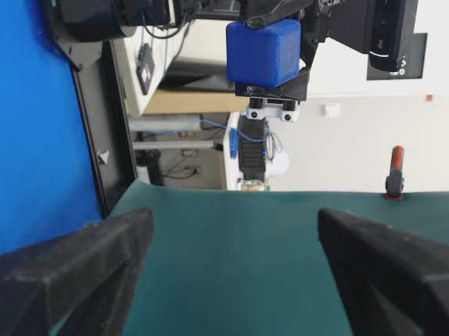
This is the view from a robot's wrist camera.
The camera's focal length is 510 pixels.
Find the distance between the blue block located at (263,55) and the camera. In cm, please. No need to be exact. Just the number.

34

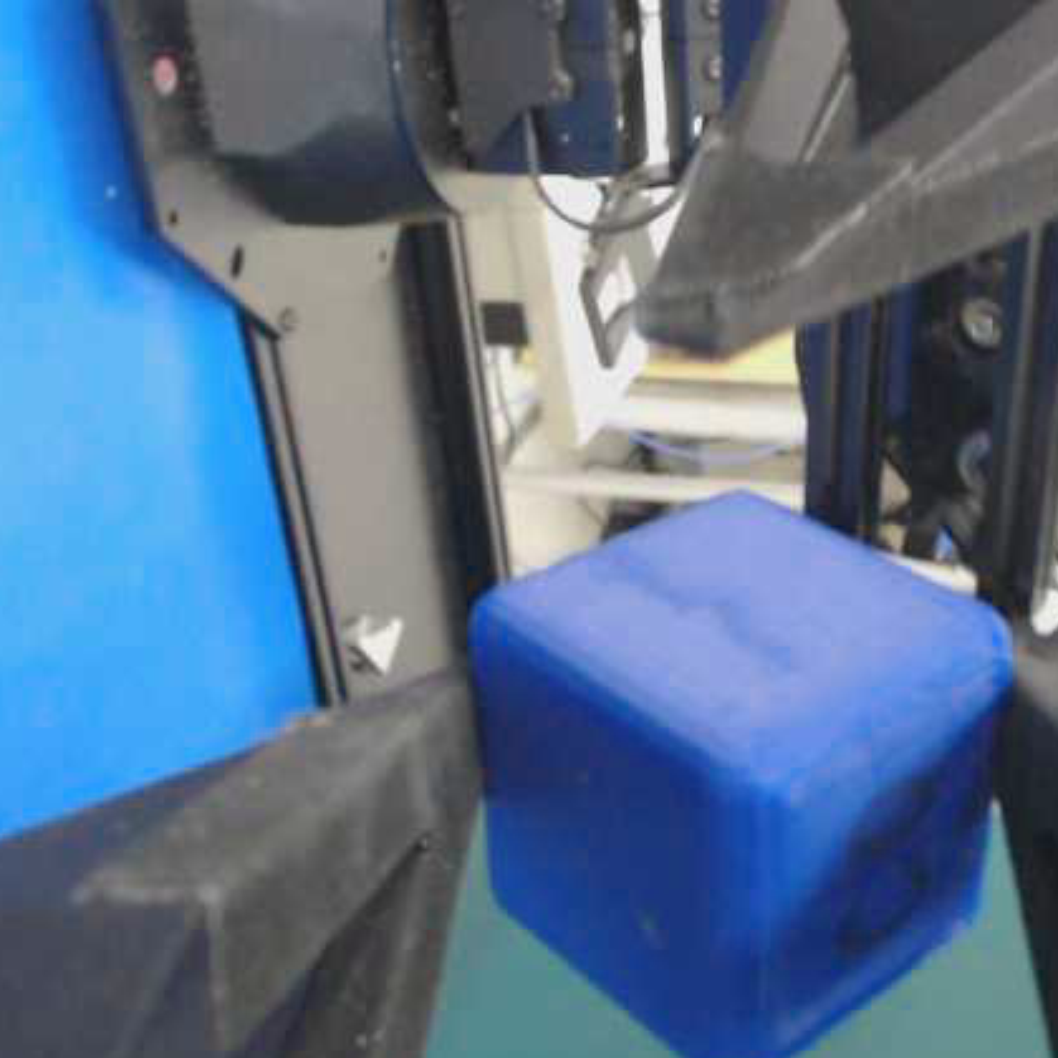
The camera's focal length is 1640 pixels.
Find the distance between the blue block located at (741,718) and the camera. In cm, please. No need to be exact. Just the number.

13

